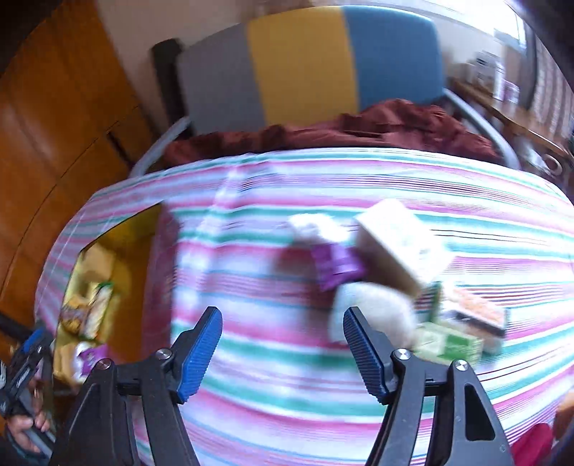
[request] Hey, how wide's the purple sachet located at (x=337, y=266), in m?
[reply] 0.042m.
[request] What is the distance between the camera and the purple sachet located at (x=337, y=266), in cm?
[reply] 19.6cm.
